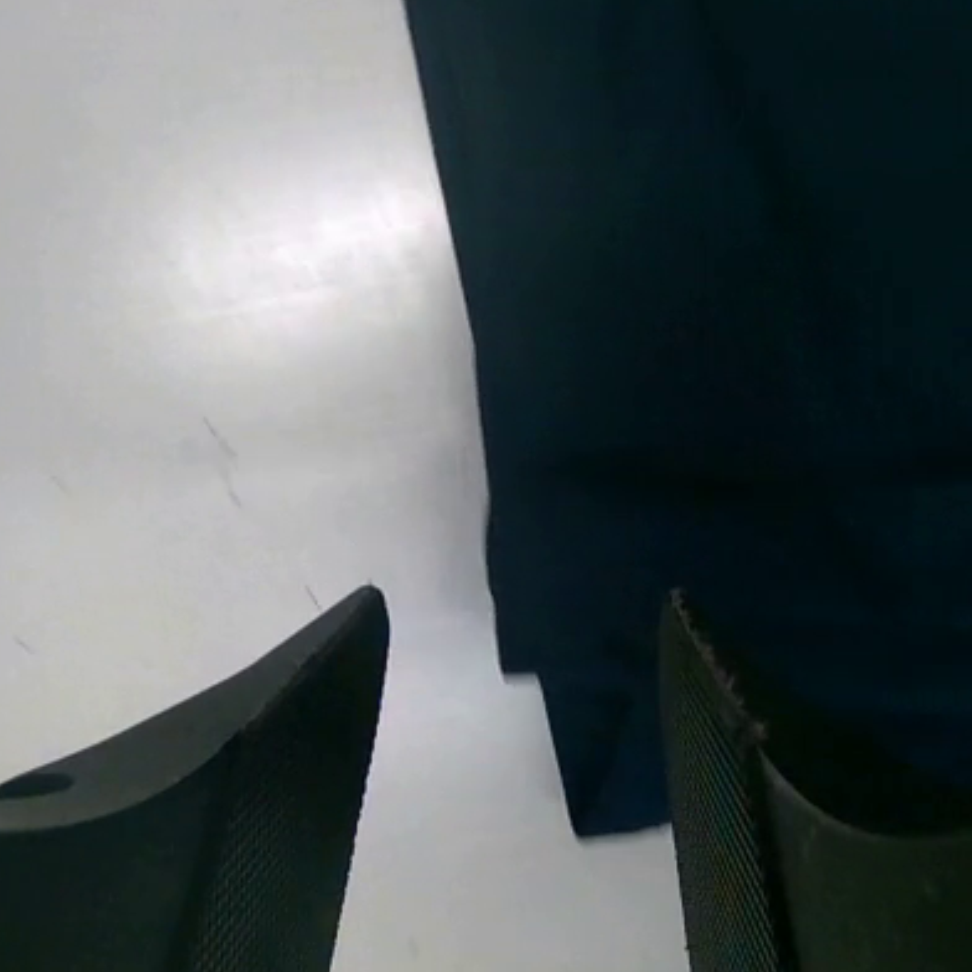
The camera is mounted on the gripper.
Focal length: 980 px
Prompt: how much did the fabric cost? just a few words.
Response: can't tell from the photo

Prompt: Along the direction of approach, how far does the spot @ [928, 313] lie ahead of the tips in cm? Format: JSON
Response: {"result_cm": 7.1}

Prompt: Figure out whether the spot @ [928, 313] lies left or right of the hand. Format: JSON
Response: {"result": "right"}

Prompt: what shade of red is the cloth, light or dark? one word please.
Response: navy

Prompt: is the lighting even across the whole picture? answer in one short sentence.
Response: no, there's a bright glare on the left while the right side is very dark.

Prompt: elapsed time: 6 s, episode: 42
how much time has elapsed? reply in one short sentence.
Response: 6 seconds have elapsed.

